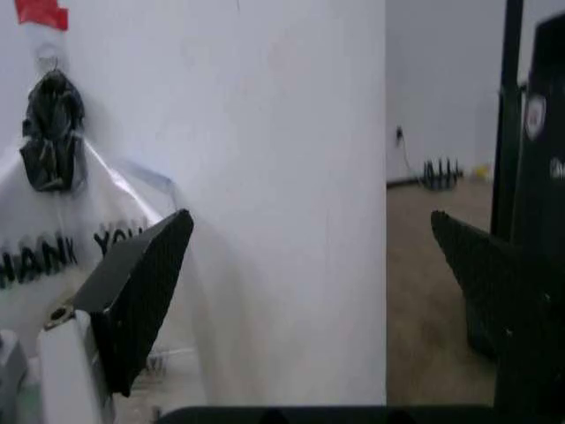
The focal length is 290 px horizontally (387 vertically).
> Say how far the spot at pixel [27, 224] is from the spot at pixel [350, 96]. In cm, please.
49.8 cm
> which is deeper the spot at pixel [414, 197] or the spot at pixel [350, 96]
The spot at pixel [414, 197]
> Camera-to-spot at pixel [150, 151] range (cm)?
43.0 cm
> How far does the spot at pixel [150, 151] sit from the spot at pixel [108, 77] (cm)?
9.3 cm
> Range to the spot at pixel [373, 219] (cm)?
53.6 cm
